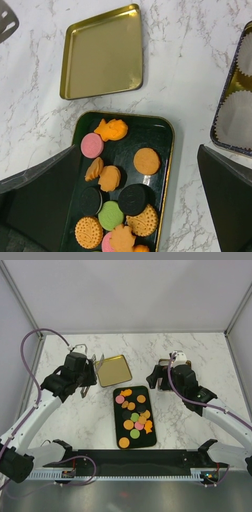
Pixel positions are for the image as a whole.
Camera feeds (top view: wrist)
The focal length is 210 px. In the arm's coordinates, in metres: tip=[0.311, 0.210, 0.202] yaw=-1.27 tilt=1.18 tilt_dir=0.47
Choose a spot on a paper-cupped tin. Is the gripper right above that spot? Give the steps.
Paper-cupped tin: at (228, 116)
Where the gripper would land: (185, 168)
Gap right in the image ≈ 0.068 m
Gap up in the image ≈ 0.064 m
Image right, in the arm's axes = (cos(yaw), sin(yaw)) = (cos(-1.27), sin(-1.27)) = (0.296, -0.955)
Image up, in the arm's axes = (-sin(yaw), cos(yaw)) = (0.955, 0.296)
Move = gap right × image right + gap up × image up = 0.068 × (0.296, -0.955) + 0.064 × (0.955, 0.296) = (0.081, -0.046) m
Goal = tip + move = (0.311, 0.210) + (0.081, -0.046) = (0.392, 0.164) m
Length of the move = √(0.081² + (-0.046)²) = 0.093 m
Lined up (within 0.02 m)? 0.093 ≥ 0.02, so no
